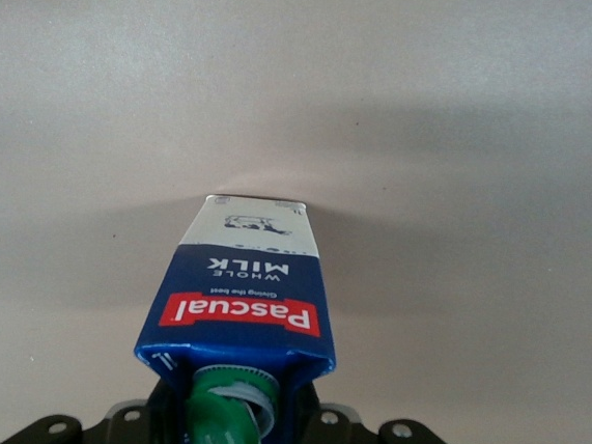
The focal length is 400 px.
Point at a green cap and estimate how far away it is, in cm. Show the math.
Position in the image: (223, 434)
Opposite edges: (185, 416), (266, 434)
Span in the image = sqrt((266 - 185)**2 + (434 - 416)**2) = 83 px
True span ~ 2.7 cm
Distance = focal length * true span / span in the image = 400 * 2.7 / 83 = 13.0 cm
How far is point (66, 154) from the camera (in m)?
0.303
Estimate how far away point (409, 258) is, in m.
0.325
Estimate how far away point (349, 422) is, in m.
0.116
